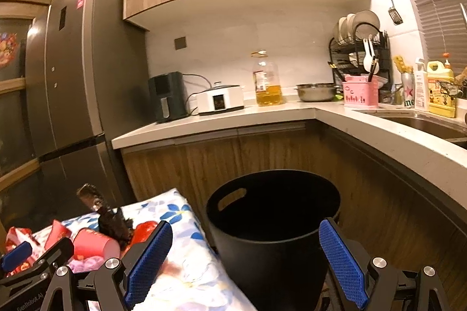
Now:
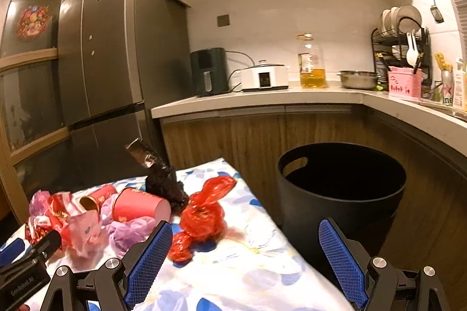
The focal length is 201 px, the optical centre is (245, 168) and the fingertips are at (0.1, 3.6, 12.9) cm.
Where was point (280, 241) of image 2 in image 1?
[213, 274]
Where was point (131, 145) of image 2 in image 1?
[81, 191]
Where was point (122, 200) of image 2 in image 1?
[79, 240]
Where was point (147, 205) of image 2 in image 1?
[97, 246]
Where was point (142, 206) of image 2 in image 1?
[93, 246]
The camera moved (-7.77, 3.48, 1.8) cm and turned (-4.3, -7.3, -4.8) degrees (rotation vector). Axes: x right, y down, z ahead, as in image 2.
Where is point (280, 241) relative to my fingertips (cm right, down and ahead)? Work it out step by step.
Same point in image 1: (213, 274)
Lens distortion: too large to triangulate
Depth ≈ 27.6 cm
Right of the camera ≈ 5.1 cm
Down from the camera ≈ 10.6 cm
From the fingertips = (right, down, depth) − fingertips = (5.1, 10.6, 27.6) − (0.1, 3.6, 12.9) = (5.0, 7.0, 14.7) cm
Is that point where the fingertips would close? no
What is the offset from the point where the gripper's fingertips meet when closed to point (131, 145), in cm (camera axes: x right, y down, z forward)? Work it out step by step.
Same point in image 1: (81, 191)
Lens distortion: too large to triangulate
Depth ≈ 29.5 cm
Right of the camera ≈ -19.0 cm
Down from the camera ≈ -3.8 cm
From the fingertips = (right, down, depth) − fingertips = (-19.0, -3.8, 29.5) − (0.1, 3.6, 12.9) = (-19.1, -7.4, 16.6) cm
Is that point where the fingertips would close? no
